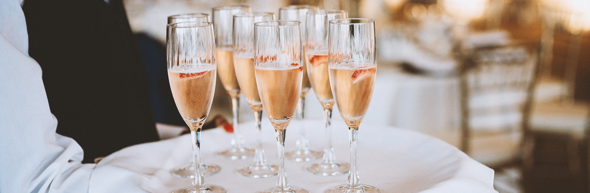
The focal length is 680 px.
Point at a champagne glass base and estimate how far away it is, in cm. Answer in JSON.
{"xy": [191, 171], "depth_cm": 91.6}
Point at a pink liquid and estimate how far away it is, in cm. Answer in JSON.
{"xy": [280, 91], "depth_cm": 79.6}
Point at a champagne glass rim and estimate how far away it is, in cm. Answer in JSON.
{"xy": [189, 25], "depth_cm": 85.4}
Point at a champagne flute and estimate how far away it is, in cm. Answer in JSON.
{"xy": [323, 82], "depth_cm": 90.1}
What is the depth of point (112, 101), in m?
1.048
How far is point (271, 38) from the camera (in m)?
0.776
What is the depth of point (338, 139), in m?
1.040
